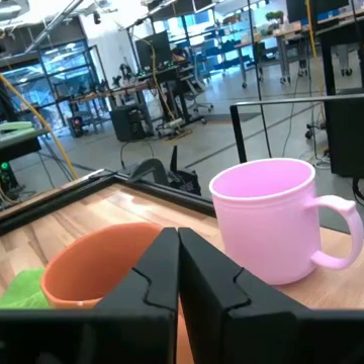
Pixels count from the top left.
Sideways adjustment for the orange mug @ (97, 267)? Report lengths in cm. left 5.1
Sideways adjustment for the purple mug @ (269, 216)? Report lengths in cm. right 7.8
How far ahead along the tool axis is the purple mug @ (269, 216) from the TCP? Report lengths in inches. 4.9
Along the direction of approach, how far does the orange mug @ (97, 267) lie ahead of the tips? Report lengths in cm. 11.5
